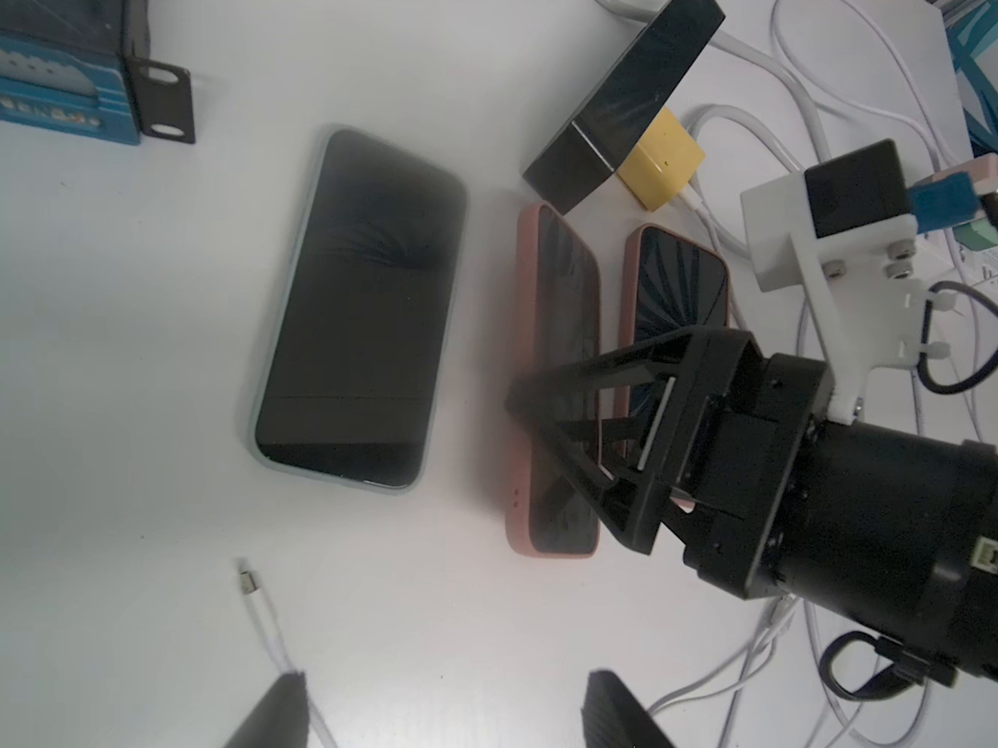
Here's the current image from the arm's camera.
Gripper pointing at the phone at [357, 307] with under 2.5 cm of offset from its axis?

no

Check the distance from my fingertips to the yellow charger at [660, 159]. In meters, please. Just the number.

0.288

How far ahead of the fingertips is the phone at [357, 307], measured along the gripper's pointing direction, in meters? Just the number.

0.149

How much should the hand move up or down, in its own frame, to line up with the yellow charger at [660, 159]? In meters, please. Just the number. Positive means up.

0.074

